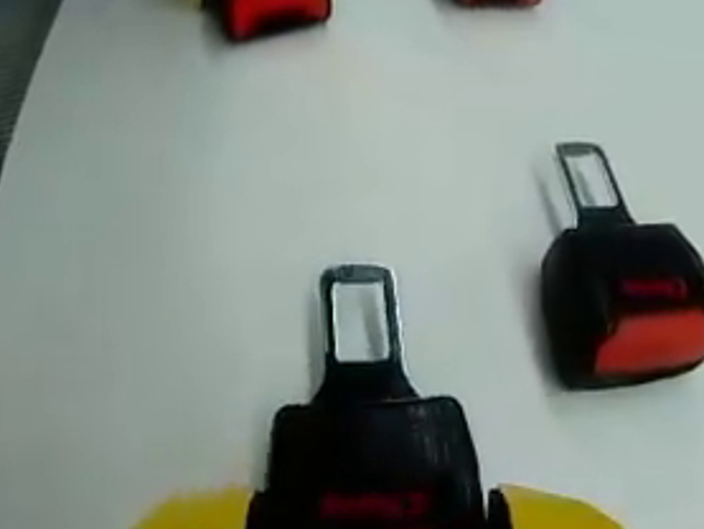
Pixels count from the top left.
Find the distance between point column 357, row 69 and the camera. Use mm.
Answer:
227 millimeters
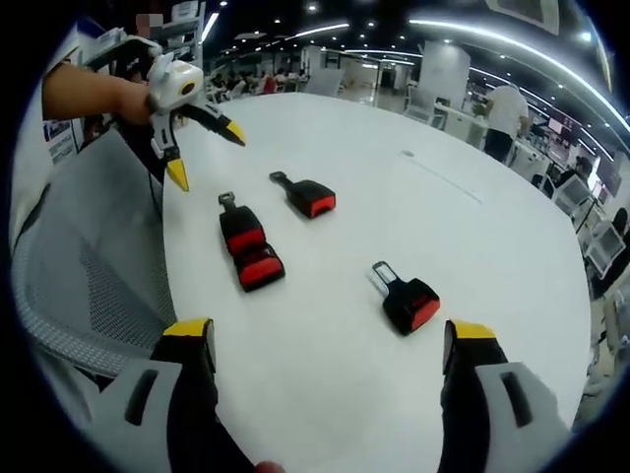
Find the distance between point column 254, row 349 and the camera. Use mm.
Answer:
169 millimeters
